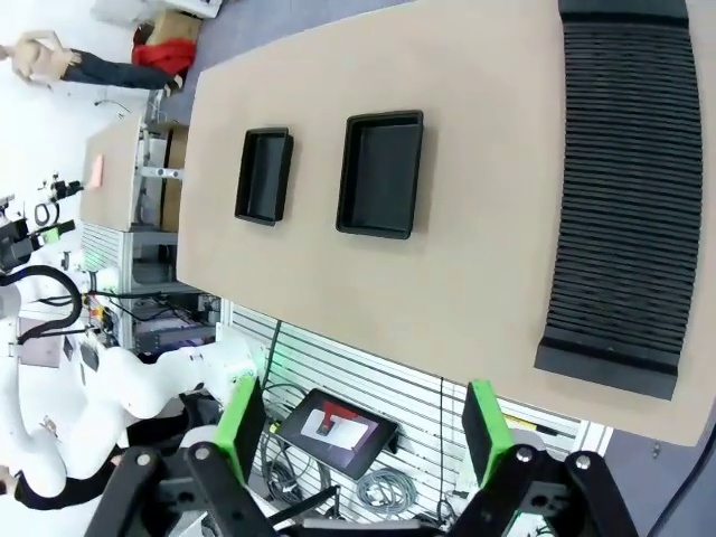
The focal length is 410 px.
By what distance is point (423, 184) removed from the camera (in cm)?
57.7

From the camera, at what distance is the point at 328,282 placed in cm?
70.2

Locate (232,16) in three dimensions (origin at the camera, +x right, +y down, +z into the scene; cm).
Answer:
(-90.4, -189.1, 234.9)

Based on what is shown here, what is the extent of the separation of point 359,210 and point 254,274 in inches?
11.99

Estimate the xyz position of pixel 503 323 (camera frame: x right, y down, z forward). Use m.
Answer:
(0.196, 0.060, 0.511)

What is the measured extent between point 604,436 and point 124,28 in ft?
13.42

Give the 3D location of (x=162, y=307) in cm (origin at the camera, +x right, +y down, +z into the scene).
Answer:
(-126.3, 18.2, 238.4)

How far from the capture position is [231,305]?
1.12m

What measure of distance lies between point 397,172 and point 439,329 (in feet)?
0.80

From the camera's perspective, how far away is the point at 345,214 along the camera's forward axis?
643mm

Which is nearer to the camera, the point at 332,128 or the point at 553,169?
the point at 553,169

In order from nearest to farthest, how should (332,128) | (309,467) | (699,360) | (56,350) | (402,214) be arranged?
(699,360)
(402,214)
(332,128)
(309,467)
(56,350)

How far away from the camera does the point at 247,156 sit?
2.614ft

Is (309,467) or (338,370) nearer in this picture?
(338,370)

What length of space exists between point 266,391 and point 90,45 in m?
3.40

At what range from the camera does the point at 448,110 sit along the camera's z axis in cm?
54.2

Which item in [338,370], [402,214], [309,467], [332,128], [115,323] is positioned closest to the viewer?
[402,214]

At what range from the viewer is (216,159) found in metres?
0.91

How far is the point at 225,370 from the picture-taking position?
3.281 ft

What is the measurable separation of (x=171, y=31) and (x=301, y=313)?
2.91 metres

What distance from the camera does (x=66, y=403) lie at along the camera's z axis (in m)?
2.57

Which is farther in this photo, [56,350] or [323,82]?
[56,350]

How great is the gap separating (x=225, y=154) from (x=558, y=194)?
29.03 inches
